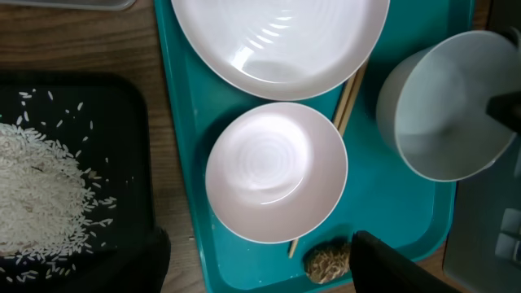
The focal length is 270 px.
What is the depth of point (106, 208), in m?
0.229
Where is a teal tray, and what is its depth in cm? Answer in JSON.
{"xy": [395, 204], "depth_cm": 31.3}
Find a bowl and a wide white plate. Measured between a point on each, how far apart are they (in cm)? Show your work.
Bowl: at (278, 165), depth ~ 25.3 cm
Wide white plate: at (285, 47), depth ~ 23.4 cm
Difference across the image ~ 10.6 cm
Depth difference = 25.3 - 23.4 = 1.9 cm
Straight-line distance = sqrt(difference across the image**2 + depth difference**2) = sqrt(10.6**2 + 1.9**2) = 10.8 cm
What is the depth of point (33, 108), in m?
0.199
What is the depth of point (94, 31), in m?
0.200
